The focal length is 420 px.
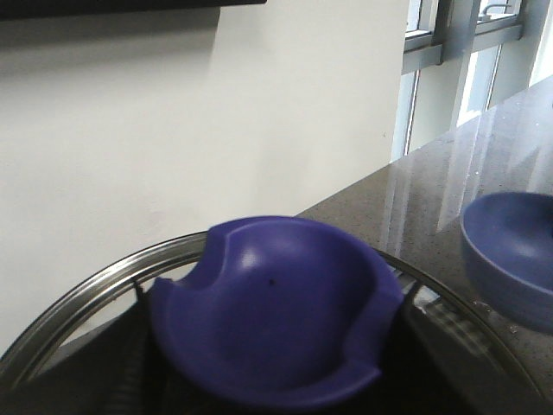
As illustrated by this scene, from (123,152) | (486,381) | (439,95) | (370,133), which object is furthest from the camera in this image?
(439,95)

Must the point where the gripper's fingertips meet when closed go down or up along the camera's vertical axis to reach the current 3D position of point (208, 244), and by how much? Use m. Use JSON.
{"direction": "up", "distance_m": 0.018}

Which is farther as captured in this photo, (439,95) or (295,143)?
(439,95)

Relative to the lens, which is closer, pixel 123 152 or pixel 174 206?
pixel 123 152

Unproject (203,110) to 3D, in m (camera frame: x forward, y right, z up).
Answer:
(0.456, -0.079, 0.086)

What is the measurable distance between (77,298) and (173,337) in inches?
4.09

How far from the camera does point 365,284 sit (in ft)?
0.358

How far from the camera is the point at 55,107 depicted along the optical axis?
1.152ft

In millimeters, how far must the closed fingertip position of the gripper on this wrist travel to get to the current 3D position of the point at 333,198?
565

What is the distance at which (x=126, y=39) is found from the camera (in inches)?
14.84

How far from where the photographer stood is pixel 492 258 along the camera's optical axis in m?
0.430

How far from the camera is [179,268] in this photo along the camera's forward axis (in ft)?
0.629

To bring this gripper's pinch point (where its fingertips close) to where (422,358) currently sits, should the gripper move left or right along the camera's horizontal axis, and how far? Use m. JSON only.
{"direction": "right", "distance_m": 0.031}

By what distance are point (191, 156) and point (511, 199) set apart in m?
0.334

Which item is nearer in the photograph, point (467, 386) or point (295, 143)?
point (467, 386)

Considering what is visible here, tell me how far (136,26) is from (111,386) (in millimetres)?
360

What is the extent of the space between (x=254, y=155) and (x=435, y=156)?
0.439 meters

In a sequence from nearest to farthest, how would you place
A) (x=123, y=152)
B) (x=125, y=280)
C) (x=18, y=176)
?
1. (x=125, y=280)
2. (x=18, y=176)
3. (x=123, y=152)

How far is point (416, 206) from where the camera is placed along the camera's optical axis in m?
0.654

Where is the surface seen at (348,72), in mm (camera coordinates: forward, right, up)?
(619, 104, 171)

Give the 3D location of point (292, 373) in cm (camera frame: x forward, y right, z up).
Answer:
(9.5, 0.3, -4.1)

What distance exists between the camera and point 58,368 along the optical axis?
68 mm

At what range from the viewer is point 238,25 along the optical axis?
45.6cm

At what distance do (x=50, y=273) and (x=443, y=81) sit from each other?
149.8 centimetres

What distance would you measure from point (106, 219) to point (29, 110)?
0.121 metres

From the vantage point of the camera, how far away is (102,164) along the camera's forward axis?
1.292 feet

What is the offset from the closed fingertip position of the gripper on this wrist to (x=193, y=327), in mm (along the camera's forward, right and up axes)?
(-20, -19, 2)
